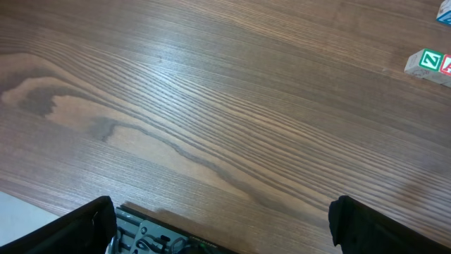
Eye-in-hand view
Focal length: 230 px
How far does the green-faced cube located at (425,62) sit from the gripper fingertips? -> 16.1 in
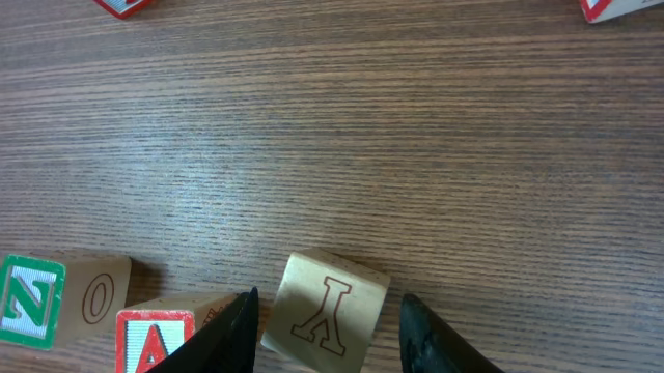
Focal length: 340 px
How far does the green-faced cube located at (31,275) sit from the gripper fingertips? -> 4.3 in
